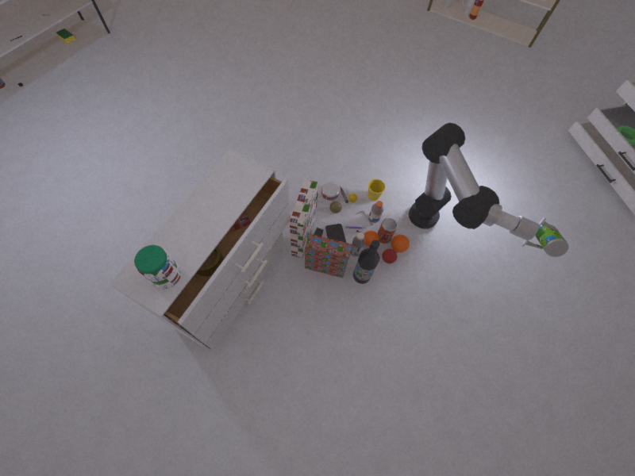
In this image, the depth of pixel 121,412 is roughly 1.17 meters.
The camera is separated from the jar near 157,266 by 0.77 meters.
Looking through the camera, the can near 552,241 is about 1.09 meters away.
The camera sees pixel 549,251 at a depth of 1.11 meters.
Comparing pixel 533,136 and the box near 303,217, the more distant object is pixel 533,136.
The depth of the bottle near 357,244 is 1.39 meters.
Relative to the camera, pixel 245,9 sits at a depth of 2.30 meters.
